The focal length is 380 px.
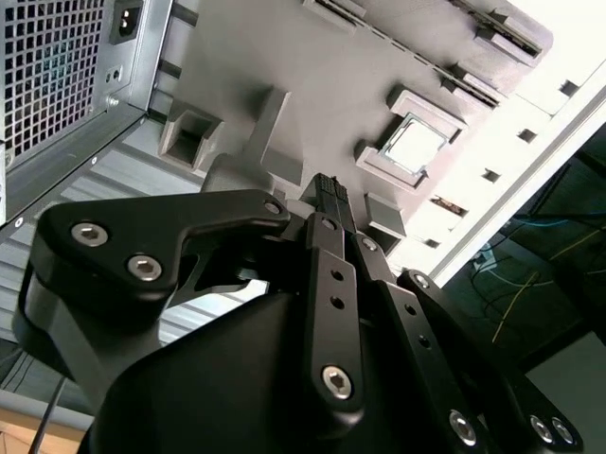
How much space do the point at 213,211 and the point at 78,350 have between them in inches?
1.76

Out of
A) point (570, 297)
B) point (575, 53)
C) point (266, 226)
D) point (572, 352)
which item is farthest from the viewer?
point (572, 352)

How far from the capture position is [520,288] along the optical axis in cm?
142.3

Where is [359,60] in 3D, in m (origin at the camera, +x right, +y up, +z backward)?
(0.040, 0.115, -0.259)

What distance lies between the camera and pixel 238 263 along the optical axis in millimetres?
111

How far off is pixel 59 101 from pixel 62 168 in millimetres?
34

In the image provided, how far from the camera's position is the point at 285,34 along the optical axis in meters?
0.253

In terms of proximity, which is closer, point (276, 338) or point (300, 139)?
point (276, 338)

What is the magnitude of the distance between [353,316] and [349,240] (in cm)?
5.5

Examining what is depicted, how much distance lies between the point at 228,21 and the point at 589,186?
1311 mm

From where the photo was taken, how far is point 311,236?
0.114m

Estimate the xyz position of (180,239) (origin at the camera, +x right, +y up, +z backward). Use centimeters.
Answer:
(-2.7, -0.3, -8.4)

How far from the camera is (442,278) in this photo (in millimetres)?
372

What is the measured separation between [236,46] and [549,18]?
209mm

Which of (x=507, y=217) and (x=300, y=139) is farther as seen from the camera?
(x=507, y=217)

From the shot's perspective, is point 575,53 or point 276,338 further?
point 575,53

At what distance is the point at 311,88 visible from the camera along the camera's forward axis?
0.890 feet

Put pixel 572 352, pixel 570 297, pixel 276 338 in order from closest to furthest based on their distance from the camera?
1. pixel 276 338
2. pixel 570 297
3. pixel 572 352

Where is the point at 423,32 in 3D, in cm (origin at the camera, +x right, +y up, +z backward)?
(8.1, 12.8, -24.7)

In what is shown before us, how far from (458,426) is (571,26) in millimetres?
288

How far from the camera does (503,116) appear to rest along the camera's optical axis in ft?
0.926

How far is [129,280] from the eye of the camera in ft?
0.222

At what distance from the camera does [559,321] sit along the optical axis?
1522mm
